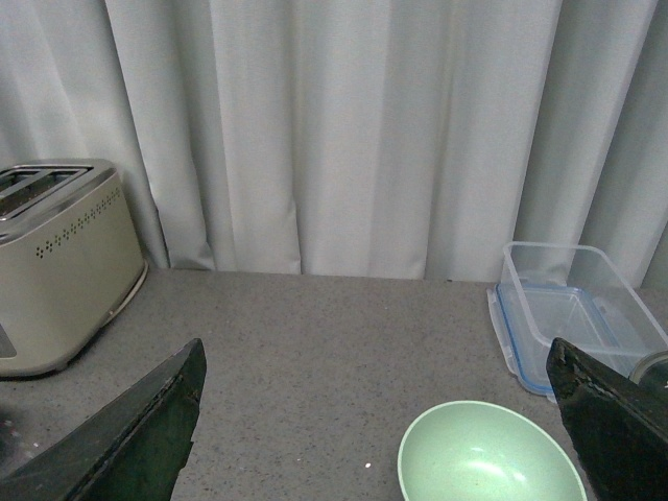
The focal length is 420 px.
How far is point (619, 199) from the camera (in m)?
0.572
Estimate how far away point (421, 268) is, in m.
0.632
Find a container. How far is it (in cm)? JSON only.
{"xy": [555, 291], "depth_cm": 59.9}
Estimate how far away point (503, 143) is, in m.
0.529
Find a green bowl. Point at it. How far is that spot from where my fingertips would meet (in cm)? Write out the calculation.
Where the fingertips would meet: pixel (367, 349), depth ≈ 10.0 cm
Green bowl: pixel (464, 451), depth ≈ 36.9 cm
Ahead = object depth − fingertip depth = 36.9 − 10.0 = 26.9 cm
Right of the fingertips ≈ 10.9 cm
Down from the fingertips ≈ 15.2 cm
Straight-line distance = √(ahead² + right² + down²) = √(26.9² + 10.9² + 15.2²) = 32.8 cm
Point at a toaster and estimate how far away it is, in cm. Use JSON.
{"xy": [73, 265], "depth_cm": 47.9}
